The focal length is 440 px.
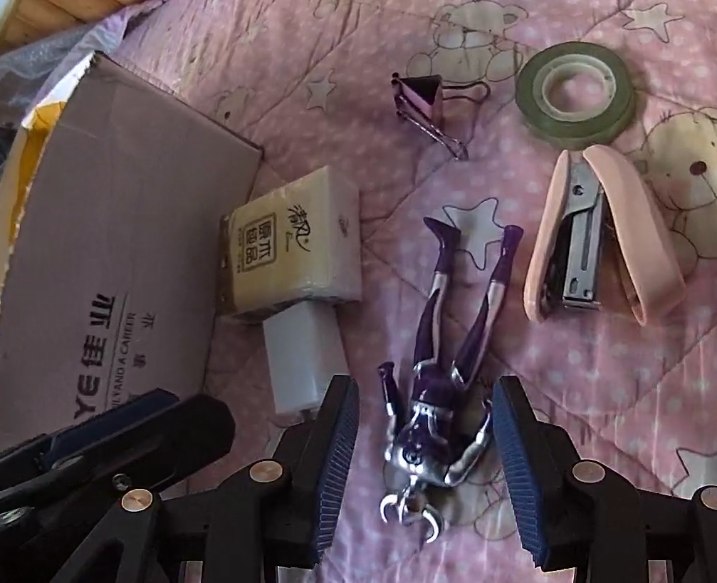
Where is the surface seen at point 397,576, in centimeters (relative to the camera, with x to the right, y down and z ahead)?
(1.2, 11.6, 15.2)

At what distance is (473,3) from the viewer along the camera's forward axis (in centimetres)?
18.4

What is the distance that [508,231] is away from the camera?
15.0 cm

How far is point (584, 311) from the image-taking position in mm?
133

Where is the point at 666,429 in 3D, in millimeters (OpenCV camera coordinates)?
(96, 46, 110)

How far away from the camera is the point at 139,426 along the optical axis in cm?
10.1

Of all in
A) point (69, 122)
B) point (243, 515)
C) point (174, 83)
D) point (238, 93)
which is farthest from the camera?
point (174, 83)

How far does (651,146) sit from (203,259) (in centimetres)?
21.7

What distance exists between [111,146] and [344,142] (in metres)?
0.114

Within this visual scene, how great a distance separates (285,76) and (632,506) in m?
0.278

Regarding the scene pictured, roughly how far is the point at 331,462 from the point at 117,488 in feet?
0.180

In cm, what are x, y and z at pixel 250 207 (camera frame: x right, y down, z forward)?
(-5.2, -4.0, 20.4)

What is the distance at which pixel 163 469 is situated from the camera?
0.100 m

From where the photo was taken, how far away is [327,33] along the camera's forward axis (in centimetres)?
24.3

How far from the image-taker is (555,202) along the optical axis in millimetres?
126

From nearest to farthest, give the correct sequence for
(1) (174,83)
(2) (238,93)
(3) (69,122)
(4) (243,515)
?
(4) (243,515), (3) (69,122), (2) (238,93), (1) (174,83)

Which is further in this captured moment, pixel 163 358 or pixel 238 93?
pixel 238 93

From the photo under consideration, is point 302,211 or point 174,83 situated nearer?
point 302,211

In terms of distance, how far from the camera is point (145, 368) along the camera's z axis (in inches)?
8.06

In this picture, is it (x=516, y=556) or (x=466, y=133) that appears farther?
(x=466, y=133)

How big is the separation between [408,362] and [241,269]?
3.44 inches

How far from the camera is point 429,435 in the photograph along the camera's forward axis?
143 mm

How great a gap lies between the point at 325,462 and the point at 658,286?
3.96 inches
